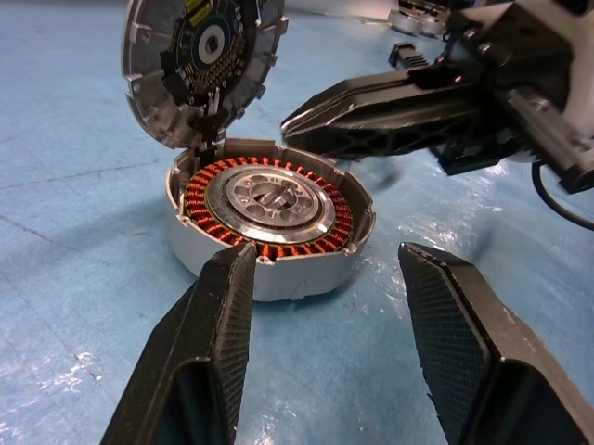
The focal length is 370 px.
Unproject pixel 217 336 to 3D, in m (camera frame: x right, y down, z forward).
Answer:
(-0.014, 0.020, 0.066)

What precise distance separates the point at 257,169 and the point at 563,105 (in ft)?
0.43

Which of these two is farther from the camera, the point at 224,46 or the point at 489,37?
the point at 224,46

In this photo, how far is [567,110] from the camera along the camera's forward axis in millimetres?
132

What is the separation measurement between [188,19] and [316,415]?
15.0 cm

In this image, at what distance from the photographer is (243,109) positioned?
19.2 centimetres

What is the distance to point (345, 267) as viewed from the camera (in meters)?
0.15

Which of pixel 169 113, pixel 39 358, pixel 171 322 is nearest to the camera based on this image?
pixel 171 322

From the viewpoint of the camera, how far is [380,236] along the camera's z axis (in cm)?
21.4

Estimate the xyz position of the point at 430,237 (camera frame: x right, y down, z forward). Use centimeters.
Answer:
(8.3, 0.9, 22.6)

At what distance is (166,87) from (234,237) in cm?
6.5

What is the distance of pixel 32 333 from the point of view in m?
0.12

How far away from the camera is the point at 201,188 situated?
166 millimetres

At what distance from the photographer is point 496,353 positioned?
6.1 centimetres

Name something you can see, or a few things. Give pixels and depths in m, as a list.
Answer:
- motor housing (270, 216): 0.159 m

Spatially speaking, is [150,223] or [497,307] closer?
[497,307]

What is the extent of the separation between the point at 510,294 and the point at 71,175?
9.76 inches

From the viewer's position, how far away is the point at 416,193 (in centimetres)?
26.7
